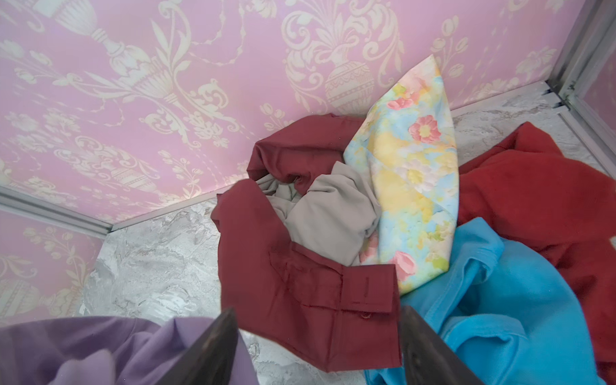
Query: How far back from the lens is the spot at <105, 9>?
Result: Roughly 28.1 cm from the viewpoint.
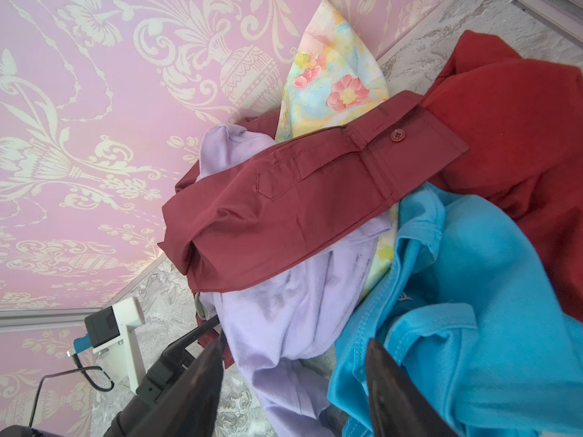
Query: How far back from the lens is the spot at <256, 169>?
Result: Roughly 23.2 cm from the viewpoint.
